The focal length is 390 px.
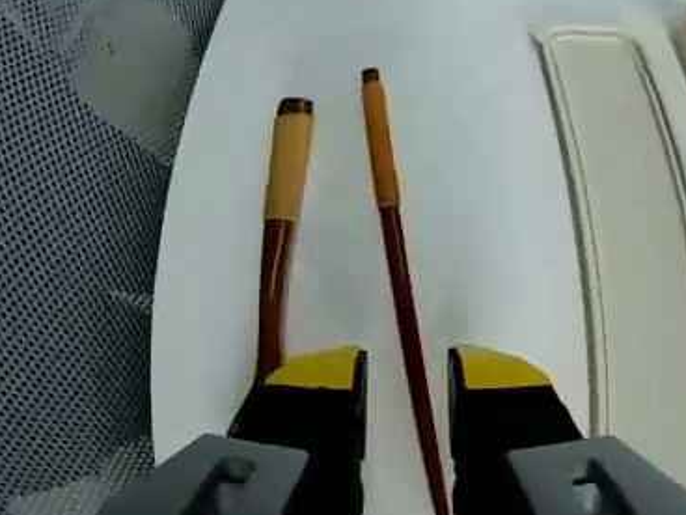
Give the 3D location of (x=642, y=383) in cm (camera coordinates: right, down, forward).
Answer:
(10.6, 5.4, 11.1)

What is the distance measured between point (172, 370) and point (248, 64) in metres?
0.147

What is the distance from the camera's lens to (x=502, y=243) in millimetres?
134

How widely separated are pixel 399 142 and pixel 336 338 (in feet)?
0.260

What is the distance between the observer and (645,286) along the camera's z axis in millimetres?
117

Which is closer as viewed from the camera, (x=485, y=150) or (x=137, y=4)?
(x=485, y=150)

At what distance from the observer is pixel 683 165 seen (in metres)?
0.120

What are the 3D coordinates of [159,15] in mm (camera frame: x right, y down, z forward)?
(-112, -130, 178)

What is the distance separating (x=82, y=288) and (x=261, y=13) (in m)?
0.170

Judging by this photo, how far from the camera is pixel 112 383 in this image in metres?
0.163

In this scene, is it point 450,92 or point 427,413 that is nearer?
point 427,413

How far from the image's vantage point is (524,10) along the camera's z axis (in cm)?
15.1

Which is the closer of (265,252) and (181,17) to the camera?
(265,252)

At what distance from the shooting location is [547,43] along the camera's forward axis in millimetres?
144

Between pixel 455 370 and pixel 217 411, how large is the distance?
96 mm

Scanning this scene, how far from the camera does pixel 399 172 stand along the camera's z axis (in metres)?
0.148

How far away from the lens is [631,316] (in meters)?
0.117
